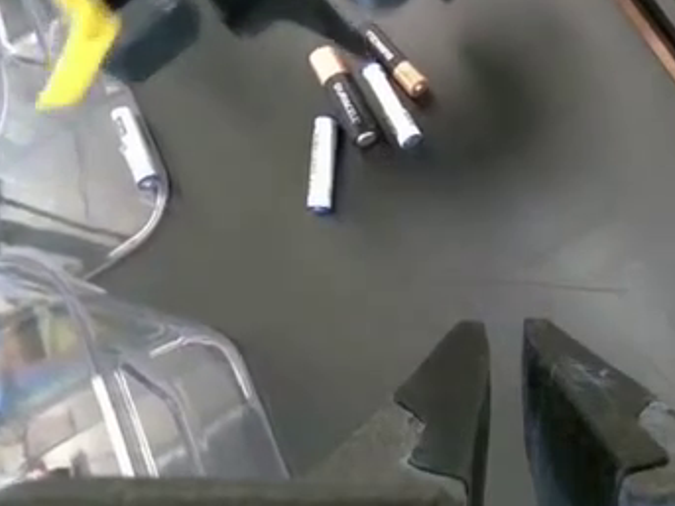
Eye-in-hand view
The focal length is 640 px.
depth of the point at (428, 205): 27 centimetres.
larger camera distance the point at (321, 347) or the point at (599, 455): The point at (321, 347).
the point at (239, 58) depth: 32 centimetres.
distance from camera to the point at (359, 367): 27 centimetres.
